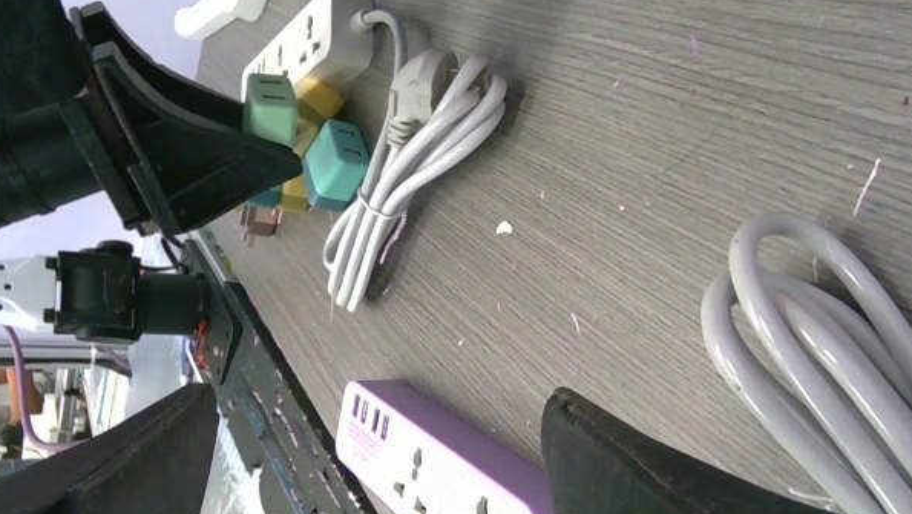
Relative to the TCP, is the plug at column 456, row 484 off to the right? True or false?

true

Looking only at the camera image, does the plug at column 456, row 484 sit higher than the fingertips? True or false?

false

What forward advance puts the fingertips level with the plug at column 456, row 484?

5.0 centimeters

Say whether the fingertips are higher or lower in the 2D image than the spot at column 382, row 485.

higher

